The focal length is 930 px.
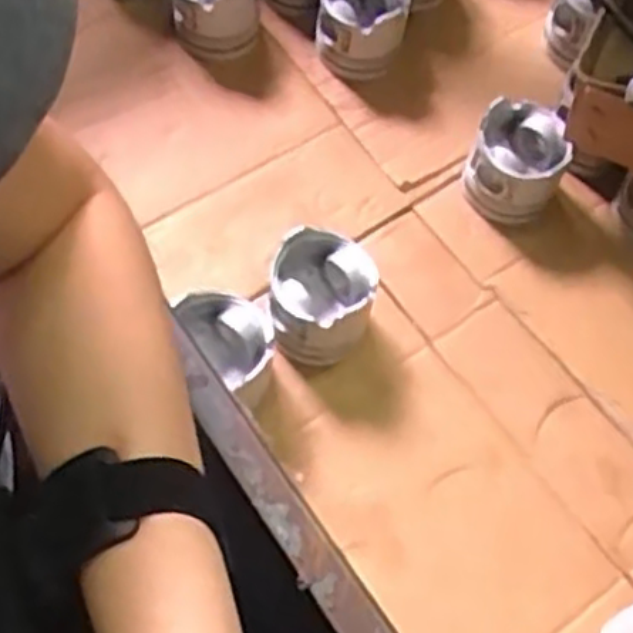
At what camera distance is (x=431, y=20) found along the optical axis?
3.551ft

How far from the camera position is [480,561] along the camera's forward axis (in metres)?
0.782

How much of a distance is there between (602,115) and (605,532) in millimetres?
363

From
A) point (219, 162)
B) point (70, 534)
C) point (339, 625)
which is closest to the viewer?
point (70, 534)

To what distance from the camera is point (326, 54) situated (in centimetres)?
99.2

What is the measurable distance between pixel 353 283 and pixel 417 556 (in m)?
0.237

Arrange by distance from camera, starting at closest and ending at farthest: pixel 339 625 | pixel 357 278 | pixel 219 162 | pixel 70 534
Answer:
1. pixel 70 534
2. pixel 339 625
3. pixel 357 278
4. pixel 219 162

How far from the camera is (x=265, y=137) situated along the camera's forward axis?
37.80 inches

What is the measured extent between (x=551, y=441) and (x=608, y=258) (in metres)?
0.204

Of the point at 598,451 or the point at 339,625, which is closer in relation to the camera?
the point at 339,625

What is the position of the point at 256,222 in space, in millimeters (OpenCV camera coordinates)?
(-58, -93, 917)

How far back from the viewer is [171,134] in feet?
3.108

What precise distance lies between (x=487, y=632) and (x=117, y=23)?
2.287ft

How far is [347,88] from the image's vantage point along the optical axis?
100.1 centimetres

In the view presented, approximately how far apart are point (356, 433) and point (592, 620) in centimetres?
24.6

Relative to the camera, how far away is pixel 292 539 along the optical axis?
1.344 feet

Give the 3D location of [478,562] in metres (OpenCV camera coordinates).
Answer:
(0.136, 0.204, 0.782)

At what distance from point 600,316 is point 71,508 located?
26.22 inches

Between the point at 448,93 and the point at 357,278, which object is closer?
the point at 357,278

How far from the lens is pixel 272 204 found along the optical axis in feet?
3.032

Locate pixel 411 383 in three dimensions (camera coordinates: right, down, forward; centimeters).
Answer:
(8.7, 6.0, 84.9)

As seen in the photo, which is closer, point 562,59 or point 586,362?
point 586,362

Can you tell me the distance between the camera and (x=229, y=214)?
0.926 metres
